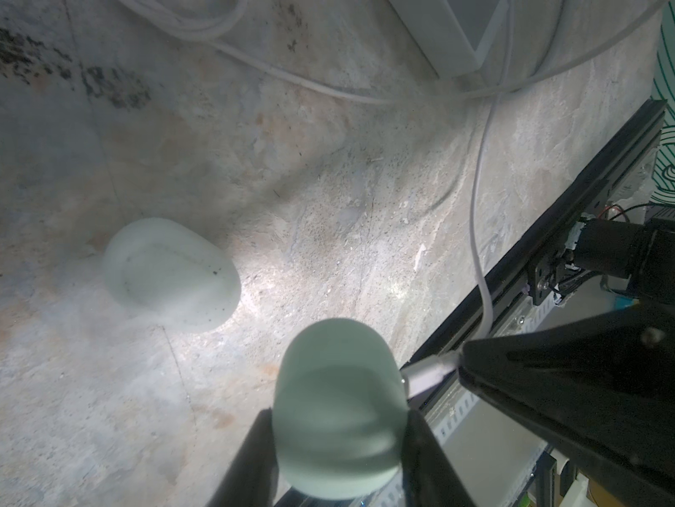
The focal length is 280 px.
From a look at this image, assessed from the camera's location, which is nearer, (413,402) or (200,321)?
(200,321)

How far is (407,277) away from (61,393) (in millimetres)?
224

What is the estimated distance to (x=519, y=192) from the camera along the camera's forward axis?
0.301 meters

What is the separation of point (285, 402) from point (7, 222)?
0.430ft

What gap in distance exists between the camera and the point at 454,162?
23.8 cm

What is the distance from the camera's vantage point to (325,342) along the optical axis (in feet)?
0.271

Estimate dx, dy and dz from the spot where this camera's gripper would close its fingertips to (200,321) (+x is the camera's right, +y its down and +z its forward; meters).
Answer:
(-0.063, -0.022, 0.038)

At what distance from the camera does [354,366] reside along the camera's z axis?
7.7 cm

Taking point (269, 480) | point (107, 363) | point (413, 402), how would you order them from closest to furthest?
point (269, 480) → point (107, 363) → point (413, 402)

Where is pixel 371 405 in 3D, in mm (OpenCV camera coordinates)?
(9, 39, 77)

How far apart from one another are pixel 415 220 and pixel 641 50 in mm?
422

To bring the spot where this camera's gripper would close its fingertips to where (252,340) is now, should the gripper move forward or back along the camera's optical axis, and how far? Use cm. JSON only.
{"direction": "forward", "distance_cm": 8.5}

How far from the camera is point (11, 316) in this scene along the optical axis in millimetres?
118

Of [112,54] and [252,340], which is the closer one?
[112,54]

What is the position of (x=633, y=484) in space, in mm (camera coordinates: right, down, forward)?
(84, 61, 80)

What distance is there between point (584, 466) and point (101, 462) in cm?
21.7

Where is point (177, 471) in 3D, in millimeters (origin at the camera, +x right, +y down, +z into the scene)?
(-99, 127, 173)

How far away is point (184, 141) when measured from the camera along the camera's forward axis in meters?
0.136

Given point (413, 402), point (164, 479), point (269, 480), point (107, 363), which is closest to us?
point (269, 480)

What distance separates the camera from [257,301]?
17.5cm

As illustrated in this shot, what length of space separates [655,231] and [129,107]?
470mm

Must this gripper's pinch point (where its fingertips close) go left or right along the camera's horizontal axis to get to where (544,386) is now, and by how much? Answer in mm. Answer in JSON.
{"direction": "right", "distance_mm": 69}

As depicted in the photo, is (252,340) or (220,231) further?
(252,340)

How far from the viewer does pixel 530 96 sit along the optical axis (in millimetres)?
270

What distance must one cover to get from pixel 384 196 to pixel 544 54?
8.37 inches

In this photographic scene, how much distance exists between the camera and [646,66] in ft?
1.299

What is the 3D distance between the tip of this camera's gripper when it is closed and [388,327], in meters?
0.157
